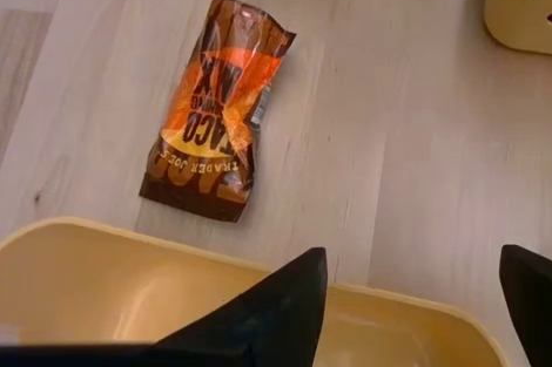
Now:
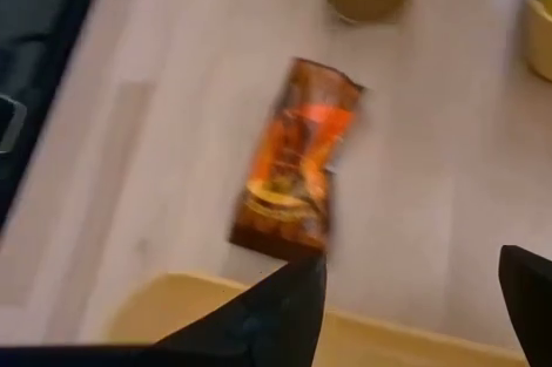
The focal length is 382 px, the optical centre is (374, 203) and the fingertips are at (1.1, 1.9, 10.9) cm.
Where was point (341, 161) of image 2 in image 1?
[265, 110]
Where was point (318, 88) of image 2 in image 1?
[243, 30]
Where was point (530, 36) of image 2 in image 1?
out of view
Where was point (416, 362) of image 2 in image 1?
[357, 323]
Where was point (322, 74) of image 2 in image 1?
[247, 15]
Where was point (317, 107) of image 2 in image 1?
[241, 51]
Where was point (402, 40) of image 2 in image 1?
out of view
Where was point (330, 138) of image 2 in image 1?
[256, 87]
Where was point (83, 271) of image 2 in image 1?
out of view
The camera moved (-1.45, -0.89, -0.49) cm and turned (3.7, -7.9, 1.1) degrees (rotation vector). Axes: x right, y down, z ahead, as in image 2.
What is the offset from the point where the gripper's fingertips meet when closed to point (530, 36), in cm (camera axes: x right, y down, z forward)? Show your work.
Match in image 1: out of view, so can't triangulate
Estimated depth ≈ 22.5 cm
Right of the camera = (x - centre x) · depth / focal length = (530 - 374) · 22.5 / 382 = 9.2 cm
Down from the camera = (y - centre y) · depth / focal length = (36 - 203) · 22.5 / 382 = -9.8 cm
From the fingertips = (right, down, depth) - fingertips = (9.2, -9.8, 22.5) - (1.1, 1.9, 10.9) = (8.1, -11.7, 11.6) cm
Is that point where the fingertips would close? no
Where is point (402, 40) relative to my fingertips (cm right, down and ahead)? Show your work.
Match in image 1: out of view, so can't triangulate
Estimated depth ≈ 27.2 cm
Right of the camera = (x - centre x) · depth / focal length = (402 - 374) · 27.2 / 382 = 2.0 cm
Down from the camera = (y - centre y) · depth / focal length = (40 - 203) · 27.2 / 382 = -11.6 cm
From the fingertips = (right, down, depth) - fingertips = (2.0, -11.6, 27.2) - (1.1, 1.9, 10.9) = (0.9, -13.5, 16.3) cm
Is that point where the fingertips would close? no
